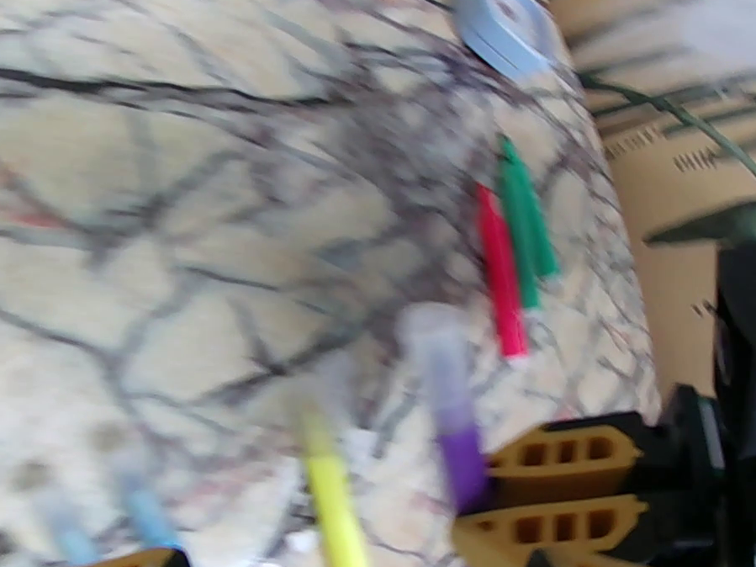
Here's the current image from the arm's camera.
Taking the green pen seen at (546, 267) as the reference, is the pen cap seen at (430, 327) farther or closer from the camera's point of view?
closer

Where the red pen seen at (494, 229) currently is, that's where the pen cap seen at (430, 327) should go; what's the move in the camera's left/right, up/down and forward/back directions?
right by 7.1 centimetres; up by 5.4 centimetres; forward by 22.2 centimetres

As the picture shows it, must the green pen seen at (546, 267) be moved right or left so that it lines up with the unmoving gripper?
left

